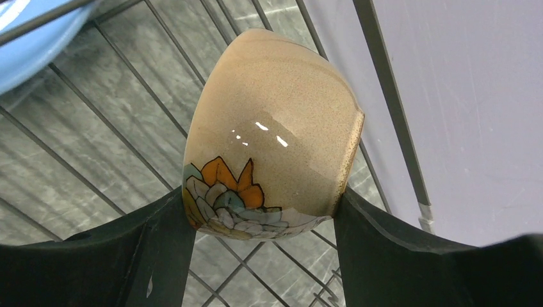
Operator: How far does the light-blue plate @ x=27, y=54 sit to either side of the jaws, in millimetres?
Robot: Left by 97 millimetres.
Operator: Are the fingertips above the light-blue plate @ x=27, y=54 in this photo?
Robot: No.
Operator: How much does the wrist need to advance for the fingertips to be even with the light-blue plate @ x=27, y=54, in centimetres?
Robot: 2.2 centimetres.
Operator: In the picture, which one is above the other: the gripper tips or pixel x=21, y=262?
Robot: The gripper tips.
